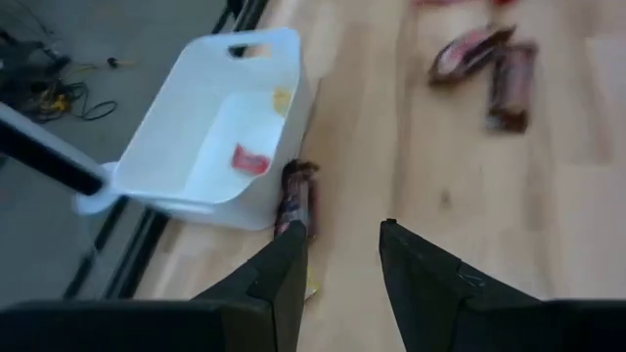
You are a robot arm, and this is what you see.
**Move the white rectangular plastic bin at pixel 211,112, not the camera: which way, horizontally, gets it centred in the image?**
right

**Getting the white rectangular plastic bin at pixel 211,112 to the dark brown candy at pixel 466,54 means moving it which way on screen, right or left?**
right

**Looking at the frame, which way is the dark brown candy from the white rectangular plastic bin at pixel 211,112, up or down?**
up

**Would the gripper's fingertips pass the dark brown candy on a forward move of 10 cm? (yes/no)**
no

